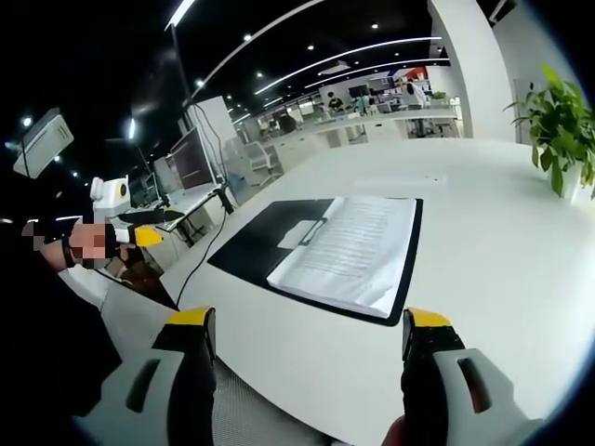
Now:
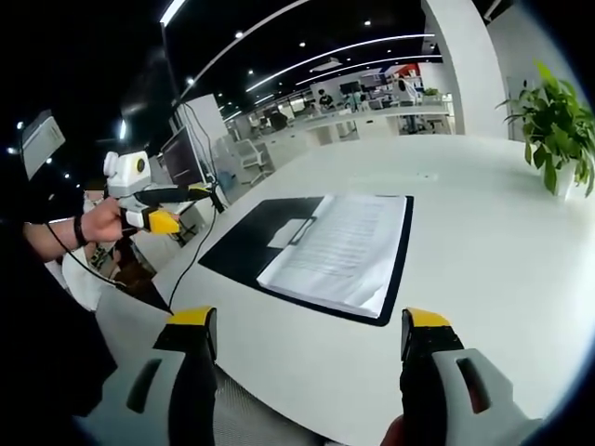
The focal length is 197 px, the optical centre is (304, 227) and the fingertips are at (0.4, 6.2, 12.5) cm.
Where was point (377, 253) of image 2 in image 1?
[387, 254]
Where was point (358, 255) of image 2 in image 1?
[368, 256]
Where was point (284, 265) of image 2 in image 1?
[294, 265]
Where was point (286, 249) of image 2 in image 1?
[297, 249]
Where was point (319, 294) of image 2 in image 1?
[329, 294]
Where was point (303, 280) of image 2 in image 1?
[314, 280]
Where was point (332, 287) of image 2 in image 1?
[342, 287]
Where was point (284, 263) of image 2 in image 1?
[294, 263]
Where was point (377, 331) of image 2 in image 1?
[387, 330]
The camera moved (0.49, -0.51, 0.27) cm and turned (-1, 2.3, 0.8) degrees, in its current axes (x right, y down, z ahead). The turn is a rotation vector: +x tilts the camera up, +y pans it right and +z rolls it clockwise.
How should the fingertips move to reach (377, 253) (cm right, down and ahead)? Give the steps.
In image 1: (387, 254)
Lens distortion: small
Corrected for the turn = (387, 254) rotated by (1, -2.3, -0.8) degrees = (378, 249)
Parallax in y = 249 - 253 = -4 px, too small to triangulate
Depth by eye ≈ 29.8 cm
Right of the camera ≈ 11.6 cm
Down from the camera ≈ 4.2 cm
Offset = (right, down, depth) - fingertips = (11.6, 4.2, 29.8) - (0.4, 6.2, 12.5) = (11.2, -2.0, 17.3) cm
Between the fingers? no
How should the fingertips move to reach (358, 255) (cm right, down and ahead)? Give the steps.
In image 1: (368, 256)
Lens distortion: small
Corrected for the turn = (368, 256) rotated by (1, -2.3, -0.8) degrees = (360, 251)
Parallax in y = 251 - 255 = -4 px, too small to triangulate
Depth by eye ≈ 30.8 cm
Right of the camera ≈ 8.7 cm
Down from the camera ≈ 4.6 cm
Offset = (right, down, depth) - fingertips = (8.7, 4.6, 30.8) - (0.4, 6.2, 12.5) = (8.3, -1.6, 18.3) cm
Between the fingers? no
